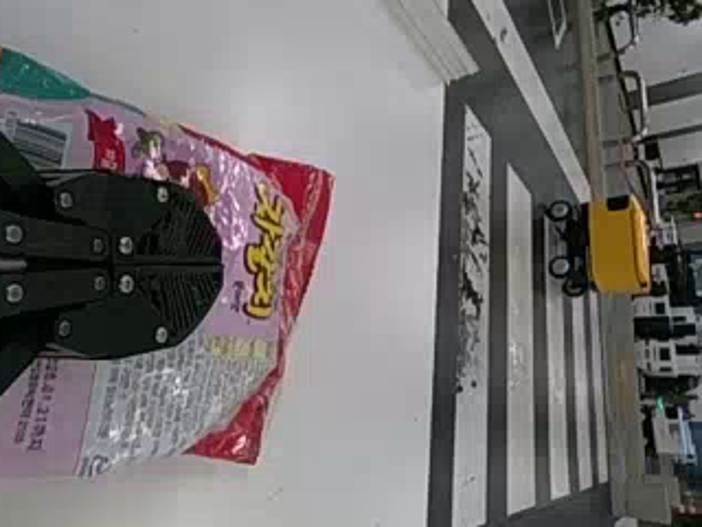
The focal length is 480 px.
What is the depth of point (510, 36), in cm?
378.0
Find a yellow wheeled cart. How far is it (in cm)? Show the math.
Pixel: (602, 227)
Edge pixels: (597, 204), (600, 291)
Span in the image = sqrt((600 - 597)^2 + (291 - 204)^2) = 87 px
Actual span: about 73.4 cm
Depth = focal length * actual span / span in the image = 480 * 73.4 / 87 = 405.0 cm
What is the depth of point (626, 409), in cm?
619.3
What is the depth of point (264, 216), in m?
0.26
